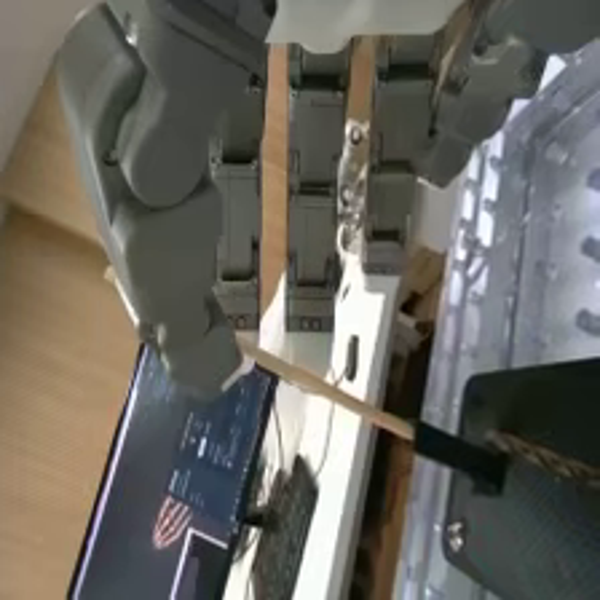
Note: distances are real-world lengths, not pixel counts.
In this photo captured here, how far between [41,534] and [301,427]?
2246 mm

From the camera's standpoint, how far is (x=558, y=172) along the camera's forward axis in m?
0.199

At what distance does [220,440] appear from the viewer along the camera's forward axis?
83.6cm

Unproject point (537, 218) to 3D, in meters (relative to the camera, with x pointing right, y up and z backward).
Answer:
(0.132, 0.034, -0.206)

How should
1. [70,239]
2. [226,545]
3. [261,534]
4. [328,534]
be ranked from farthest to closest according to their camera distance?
[70,239]
[261,534]
[226,545]
[328,534]

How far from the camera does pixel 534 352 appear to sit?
0.188 m

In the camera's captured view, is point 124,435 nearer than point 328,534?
No

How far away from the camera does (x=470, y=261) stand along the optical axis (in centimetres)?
24.7

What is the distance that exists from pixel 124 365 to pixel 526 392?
105.04 inches

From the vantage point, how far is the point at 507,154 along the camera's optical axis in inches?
9.51

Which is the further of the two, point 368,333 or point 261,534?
point 261,534

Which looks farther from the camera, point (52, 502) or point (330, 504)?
point (52, 502)

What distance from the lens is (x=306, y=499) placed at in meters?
0.627

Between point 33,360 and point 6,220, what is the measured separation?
747 millimetres

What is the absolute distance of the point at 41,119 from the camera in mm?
2382

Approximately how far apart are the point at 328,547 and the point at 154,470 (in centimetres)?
49.0

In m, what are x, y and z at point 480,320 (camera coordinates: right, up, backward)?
(0.107, -0.010, -0.221)

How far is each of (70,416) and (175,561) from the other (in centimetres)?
197.1

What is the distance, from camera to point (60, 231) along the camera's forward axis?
2.493 meters

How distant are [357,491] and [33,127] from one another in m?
2.813

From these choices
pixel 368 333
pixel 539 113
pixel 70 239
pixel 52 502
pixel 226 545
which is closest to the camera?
pixel 539 113

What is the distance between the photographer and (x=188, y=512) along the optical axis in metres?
0.816

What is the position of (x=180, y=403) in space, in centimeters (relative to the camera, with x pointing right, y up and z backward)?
(-28.4, -18.2, -84.5)
